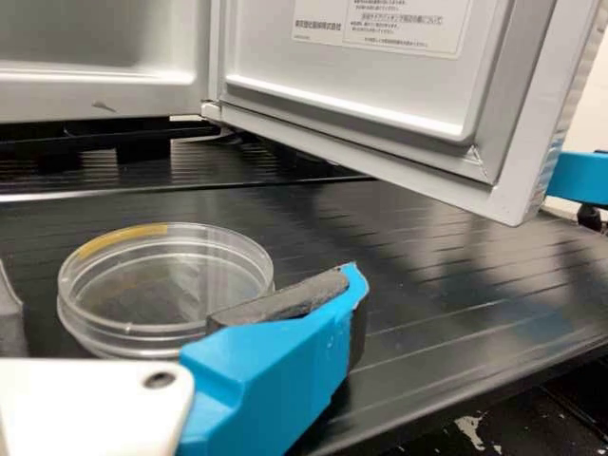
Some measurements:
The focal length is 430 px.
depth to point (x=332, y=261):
27.1 cm.
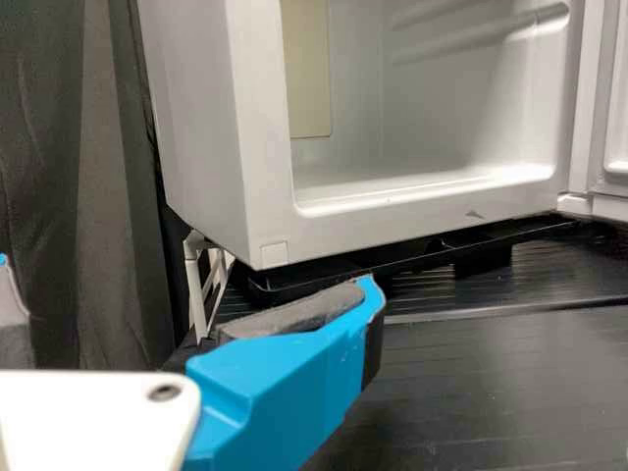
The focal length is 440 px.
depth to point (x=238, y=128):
27.0 cm.
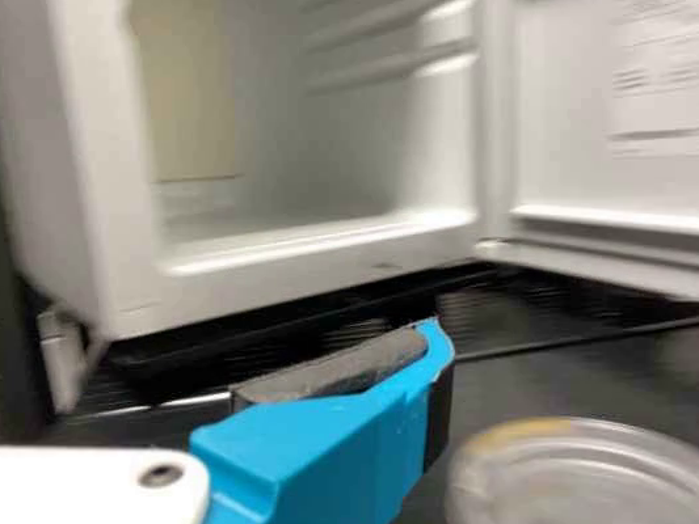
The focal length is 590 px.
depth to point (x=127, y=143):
32.7 cm.
